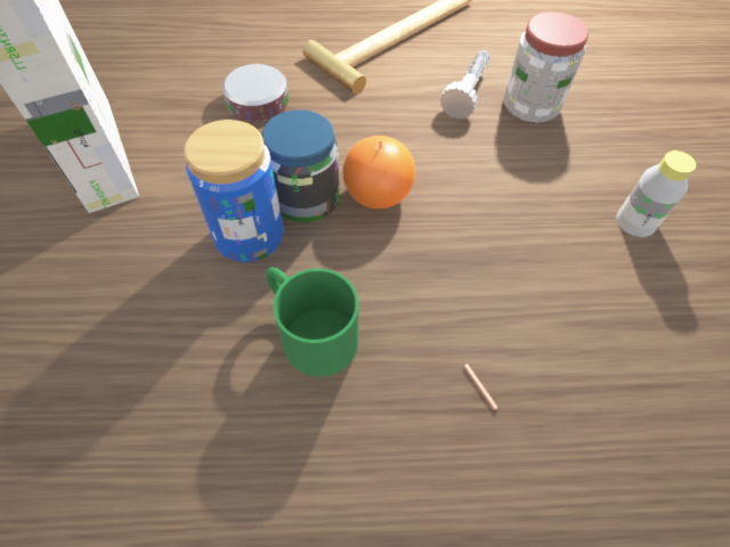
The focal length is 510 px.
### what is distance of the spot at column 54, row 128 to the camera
50.3 cm.

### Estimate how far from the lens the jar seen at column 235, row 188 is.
46.5 cm.

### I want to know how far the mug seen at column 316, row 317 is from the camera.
52.6 cm.

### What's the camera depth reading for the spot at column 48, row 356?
50.3 cm.

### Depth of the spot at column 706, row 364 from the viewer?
50.8 cm.

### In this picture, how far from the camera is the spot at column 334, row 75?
72.3 cm.

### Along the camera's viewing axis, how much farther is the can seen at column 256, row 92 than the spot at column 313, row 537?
24.9 cm.

